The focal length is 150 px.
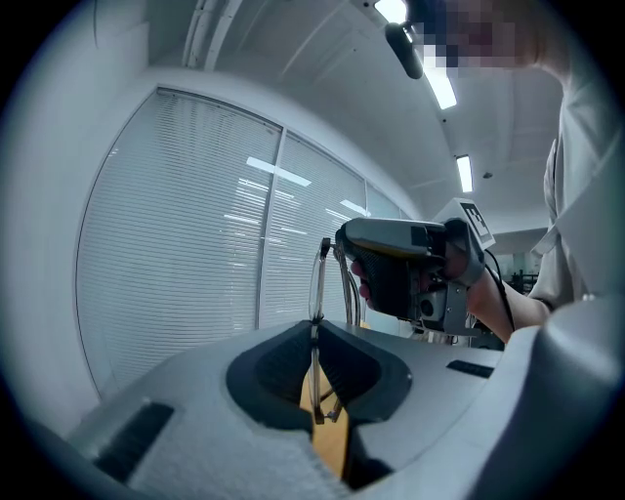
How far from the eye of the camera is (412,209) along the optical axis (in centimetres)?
271.2

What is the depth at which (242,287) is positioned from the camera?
767 millimetres

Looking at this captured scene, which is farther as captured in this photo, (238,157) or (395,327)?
(395,327)

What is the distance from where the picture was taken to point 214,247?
27.20 inches

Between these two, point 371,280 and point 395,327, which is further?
point 395,327

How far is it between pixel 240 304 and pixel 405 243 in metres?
0.858

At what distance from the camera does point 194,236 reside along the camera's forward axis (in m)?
0.632

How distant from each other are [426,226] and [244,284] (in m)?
0.851

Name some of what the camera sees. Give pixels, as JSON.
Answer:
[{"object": "glasses", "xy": [316, 294]}]

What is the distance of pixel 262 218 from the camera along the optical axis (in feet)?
2.847

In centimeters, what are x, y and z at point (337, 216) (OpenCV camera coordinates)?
(21.4, -28.5, 125.7)

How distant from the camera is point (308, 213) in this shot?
3.522 ft

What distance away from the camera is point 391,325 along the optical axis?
1749 mm

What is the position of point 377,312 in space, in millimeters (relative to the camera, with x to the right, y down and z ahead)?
(738, 736, 1528)

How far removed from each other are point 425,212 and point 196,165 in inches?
179.70

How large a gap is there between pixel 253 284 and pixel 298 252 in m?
0.360

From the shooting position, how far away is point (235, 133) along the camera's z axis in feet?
2.532

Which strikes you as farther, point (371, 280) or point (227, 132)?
point (227, 132)
